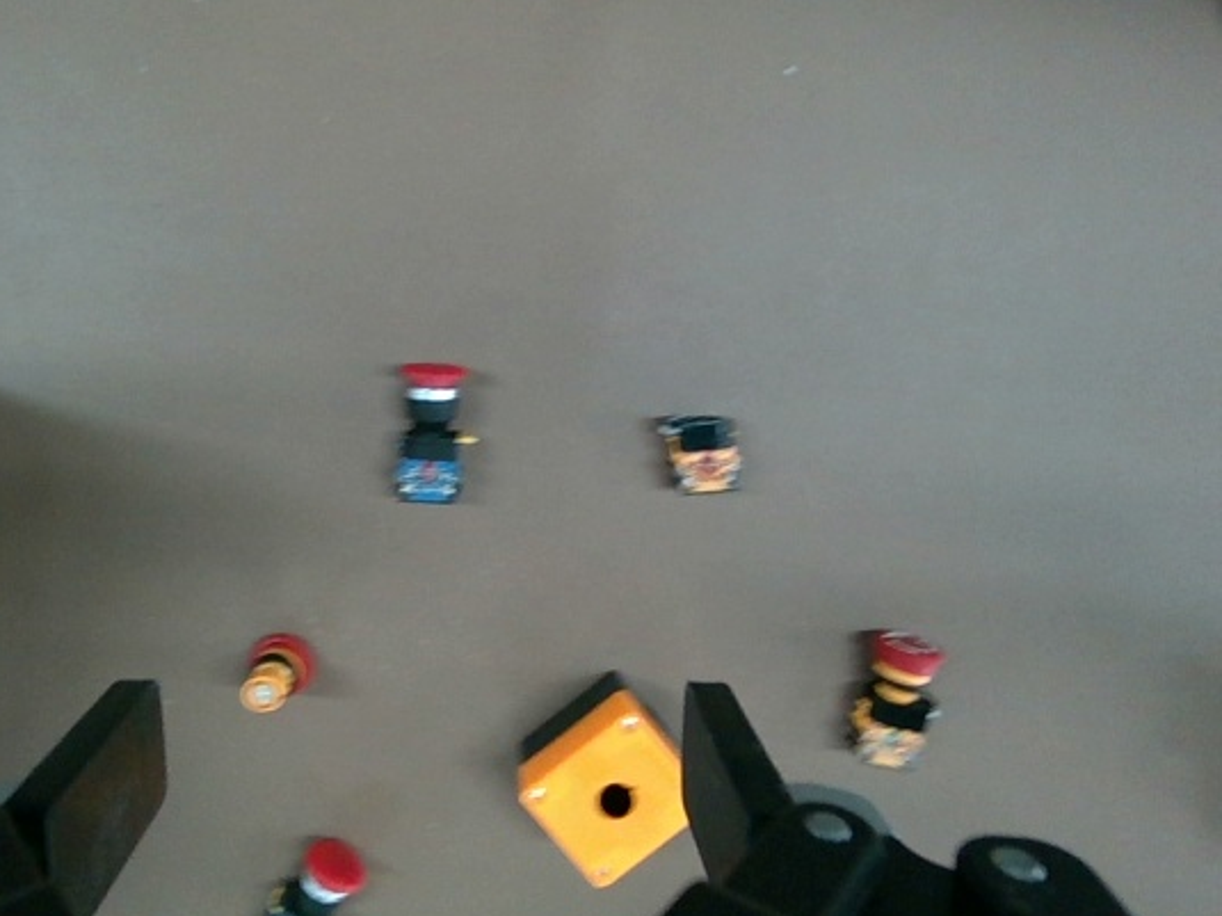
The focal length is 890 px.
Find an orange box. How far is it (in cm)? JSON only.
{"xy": [599, 766], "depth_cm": 48.1}
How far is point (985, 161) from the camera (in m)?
0.515
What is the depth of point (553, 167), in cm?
51.4
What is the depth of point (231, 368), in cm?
52.3
